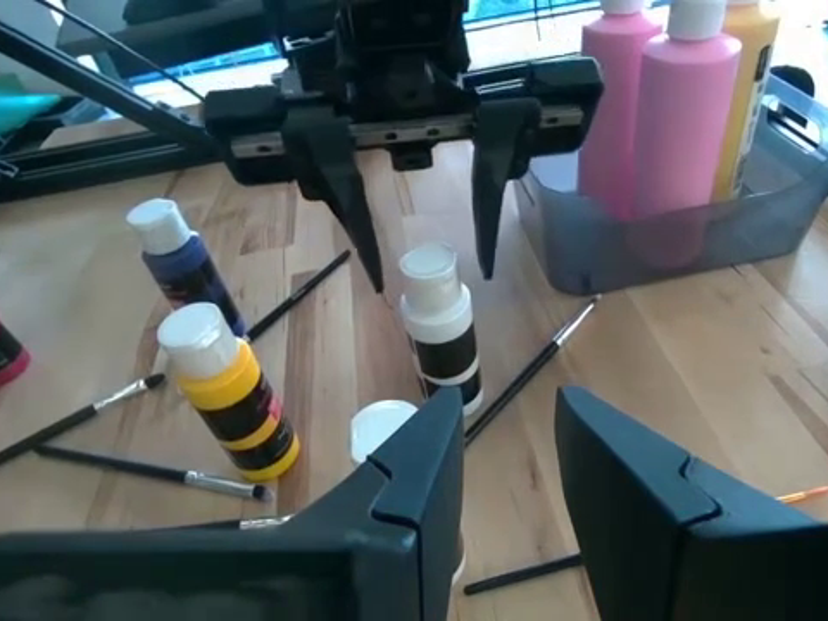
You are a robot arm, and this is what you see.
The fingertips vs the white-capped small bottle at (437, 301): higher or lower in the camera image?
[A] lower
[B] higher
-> [A] lower
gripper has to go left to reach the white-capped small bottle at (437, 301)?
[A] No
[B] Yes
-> [B] Yes
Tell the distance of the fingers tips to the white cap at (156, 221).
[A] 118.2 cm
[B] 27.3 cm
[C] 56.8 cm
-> [B] 27.3 cm
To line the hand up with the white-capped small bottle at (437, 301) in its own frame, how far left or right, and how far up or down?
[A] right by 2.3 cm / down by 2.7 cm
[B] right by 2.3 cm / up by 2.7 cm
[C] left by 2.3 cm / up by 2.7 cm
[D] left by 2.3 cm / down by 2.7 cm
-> [D] left by 2.3 cm / down by 2.7 cm
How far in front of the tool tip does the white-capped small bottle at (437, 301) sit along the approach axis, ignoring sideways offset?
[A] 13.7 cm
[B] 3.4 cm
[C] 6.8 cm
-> [A] 13.7 cm
